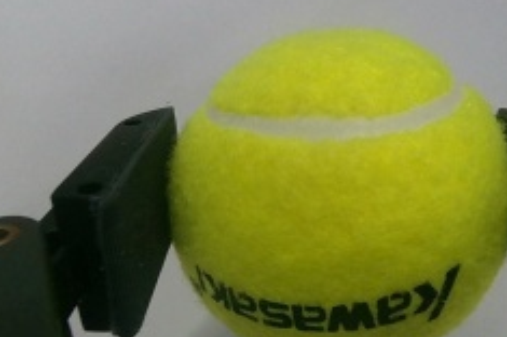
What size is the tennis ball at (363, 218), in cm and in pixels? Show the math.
True size ≈ 6.7 cm
Endpoints: (214, 91), (470, 310)
Apparent size = √((470 − 214)² + (310 − 91)²) = 337 px
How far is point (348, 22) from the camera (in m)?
0.226
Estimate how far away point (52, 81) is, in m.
0.195
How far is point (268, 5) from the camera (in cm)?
22.5
